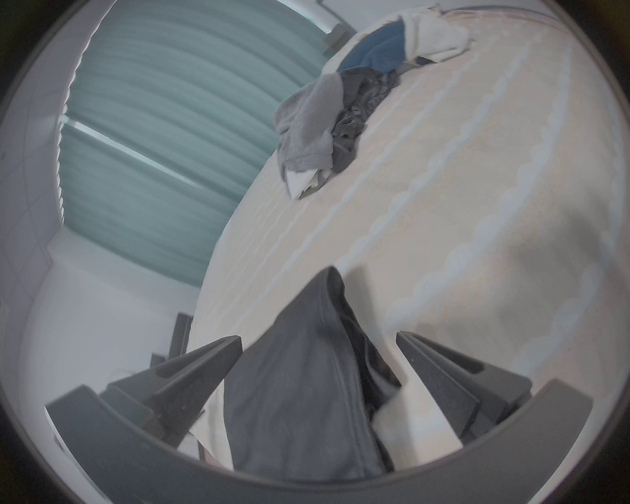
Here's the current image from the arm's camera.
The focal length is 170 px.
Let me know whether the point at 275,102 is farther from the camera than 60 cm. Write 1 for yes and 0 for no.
1
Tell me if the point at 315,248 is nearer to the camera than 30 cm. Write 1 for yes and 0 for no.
1
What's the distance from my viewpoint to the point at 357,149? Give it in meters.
0.240 m.
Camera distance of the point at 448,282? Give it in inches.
3.7 in.
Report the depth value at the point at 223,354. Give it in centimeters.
7.1 cm.
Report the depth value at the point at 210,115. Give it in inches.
38.3 in.
